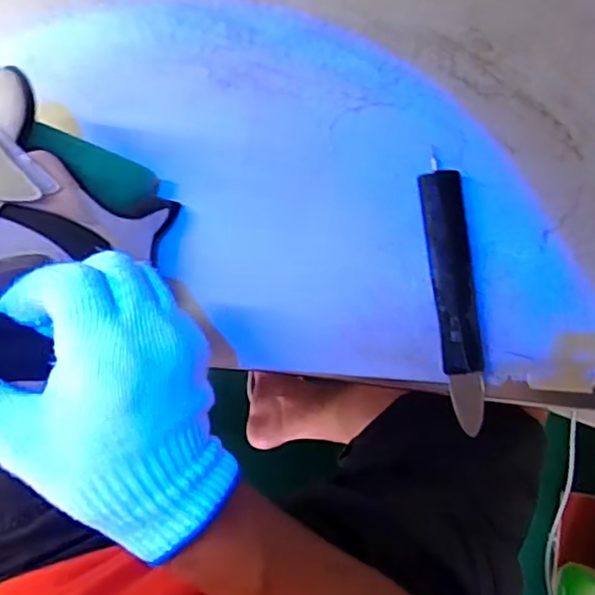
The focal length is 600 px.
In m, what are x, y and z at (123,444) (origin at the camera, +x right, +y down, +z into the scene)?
(-0.077, 0.066, 0.279)

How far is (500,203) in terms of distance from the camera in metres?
0.388

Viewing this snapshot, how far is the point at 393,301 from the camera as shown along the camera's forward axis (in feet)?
1.273

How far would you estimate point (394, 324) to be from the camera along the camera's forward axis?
1.266 feet

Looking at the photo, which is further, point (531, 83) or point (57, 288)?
point (531, 83)

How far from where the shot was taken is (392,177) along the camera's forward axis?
392 mm

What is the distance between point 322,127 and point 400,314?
5.36 inches

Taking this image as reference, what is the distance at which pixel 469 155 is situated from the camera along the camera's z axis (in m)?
0.391

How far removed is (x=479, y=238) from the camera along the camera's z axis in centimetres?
38.7

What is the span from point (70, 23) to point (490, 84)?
0.288 metres

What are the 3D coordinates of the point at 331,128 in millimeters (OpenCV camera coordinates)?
(24, -114, 399)

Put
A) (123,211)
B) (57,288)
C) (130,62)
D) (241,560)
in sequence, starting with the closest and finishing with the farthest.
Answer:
(57,288), (241,560), (123,211), (130,62)

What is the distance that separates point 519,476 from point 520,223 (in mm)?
296

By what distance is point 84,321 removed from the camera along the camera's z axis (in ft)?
0.911

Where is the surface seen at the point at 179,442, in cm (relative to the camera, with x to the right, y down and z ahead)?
(-5.6, 7.0, 30.0)

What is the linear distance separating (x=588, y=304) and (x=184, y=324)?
0.251 m

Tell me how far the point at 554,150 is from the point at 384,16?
146 millimetres

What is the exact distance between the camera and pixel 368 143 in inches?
15.61

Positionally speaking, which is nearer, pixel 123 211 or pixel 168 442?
pixel 168 442

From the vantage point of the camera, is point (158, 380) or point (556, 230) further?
point (556, 230)

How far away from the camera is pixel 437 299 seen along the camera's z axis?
0.376m

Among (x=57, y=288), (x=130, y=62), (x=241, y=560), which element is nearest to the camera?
(x=57, y=288)

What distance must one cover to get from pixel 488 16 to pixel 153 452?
34.2 cm
